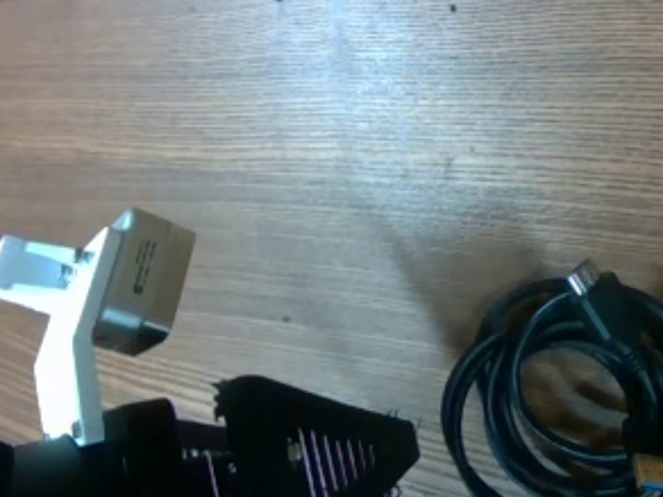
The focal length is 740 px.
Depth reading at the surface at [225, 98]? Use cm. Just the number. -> 42.9
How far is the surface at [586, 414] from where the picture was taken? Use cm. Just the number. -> 32.1
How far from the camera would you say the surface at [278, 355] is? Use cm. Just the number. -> 42.3
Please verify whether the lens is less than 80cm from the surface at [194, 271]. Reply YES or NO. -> YES.
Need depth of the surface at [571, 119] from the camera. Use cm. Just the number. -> 31.7
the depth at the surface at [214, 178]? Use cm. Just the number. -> 43.9
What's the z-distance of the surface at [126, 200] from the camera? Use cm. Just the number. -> 48.3
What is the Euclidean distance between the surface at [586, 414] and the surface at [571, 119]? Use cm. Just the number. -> 13.3
